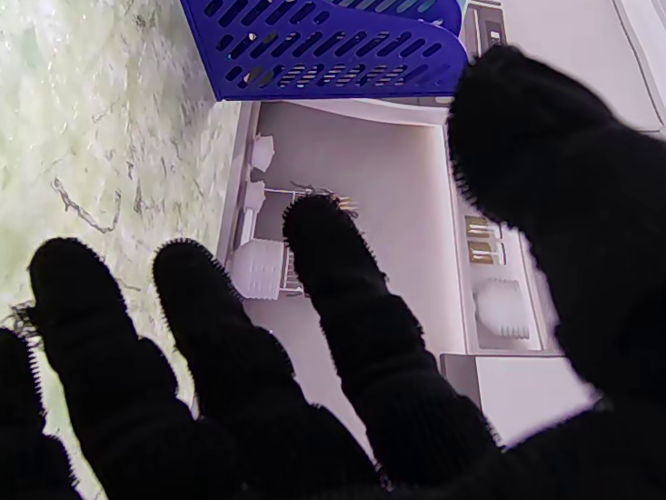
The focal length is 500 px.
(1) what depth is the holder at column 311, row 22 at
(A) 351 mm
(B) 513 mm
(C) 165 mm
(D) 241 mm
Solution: (B)
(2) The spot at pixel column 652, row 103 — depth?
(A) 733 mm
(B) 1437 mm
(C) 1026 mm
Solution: (C)
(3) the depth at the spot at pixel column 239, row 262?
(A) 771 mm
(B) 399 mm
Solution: (A)
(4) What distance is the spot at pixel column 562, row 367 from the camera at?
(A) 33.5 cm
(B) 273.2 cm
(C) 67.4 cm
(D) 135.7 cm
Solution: (C)
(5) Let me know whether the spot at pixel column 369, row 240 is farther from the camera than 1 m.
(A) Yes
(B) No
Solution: (B)
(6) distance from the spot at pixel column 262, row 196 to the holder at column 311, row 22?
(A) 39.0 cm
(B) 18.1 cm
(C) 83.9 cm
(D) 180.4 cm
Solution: (A)
